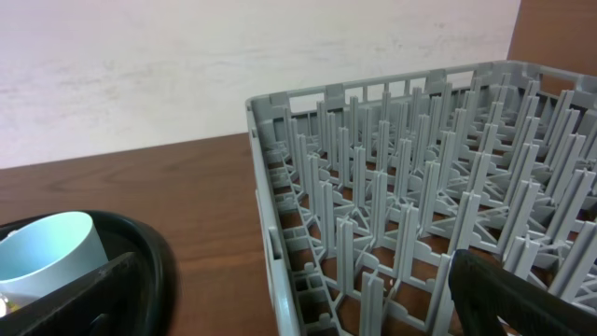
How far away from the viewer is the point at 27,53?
1.610ft

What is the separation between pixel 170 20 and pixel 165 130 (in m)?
0.199

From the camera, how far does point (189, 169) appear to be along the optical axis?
0.506 metres

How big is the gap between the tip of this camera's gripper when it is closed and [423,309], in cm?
20.1

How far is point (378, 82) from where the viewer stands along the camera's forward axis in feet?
1.638

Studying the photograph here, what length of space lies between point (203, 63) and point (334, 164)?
29.9cm

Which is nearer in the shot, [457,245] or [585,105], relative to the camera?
[457,245]

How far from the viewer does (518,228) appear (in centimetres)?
26.1

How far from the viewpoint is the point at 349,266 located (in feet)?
0.815

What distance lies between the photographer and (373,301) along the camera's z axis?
19.4 centimetres

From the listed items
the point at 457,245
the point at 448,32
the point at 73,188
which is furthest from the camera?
the point at 448,32

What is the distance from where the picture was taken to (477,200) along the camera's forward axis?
235 millimetres

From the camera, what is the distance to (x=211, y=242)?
353mm

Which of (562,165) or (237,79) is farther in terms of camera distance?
(237,79)

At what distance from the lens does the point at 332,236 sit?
297mm

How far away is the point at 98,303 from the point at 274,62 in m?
0.536

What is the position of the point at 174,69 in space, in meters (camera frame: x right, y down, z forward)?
(-0.214, -0.172, 0.534)

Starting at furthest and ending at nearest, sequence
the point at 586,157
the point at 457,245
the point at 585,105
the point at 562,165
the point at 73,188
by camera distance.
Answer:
the point at 73,188
the point at 585,105
the point at 586,157
the point at 562,165
the point at 457,245

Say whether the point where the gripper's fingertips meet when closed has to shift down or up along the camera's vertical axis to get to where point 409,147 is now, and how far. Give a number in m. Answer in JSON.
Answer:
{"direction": "up", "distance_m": 0.057}

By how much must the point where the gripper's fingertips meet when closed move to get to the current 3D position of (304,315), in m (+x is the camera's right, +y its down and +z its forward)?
(0.007, 0.087, 0.152)

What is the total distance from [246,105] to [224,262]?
23.2cm

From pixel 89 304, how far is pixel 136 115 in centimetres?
57.3

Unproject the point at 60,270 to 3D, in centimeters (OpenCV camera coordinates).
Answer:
(-17.5, 7.7, 22.2)

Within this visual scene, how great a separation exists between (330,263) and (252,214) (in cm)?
13.4

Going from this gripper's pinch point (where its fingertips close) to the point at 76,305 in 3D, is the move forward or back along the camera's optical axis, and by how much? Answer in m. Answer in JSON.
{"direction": "back", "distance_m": 0.033}

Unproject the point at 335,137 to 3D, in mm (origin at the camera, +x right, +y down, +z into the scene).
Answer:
(59, -43, 453)

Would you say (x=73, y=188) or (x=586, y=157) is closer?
(x=586, y=157)
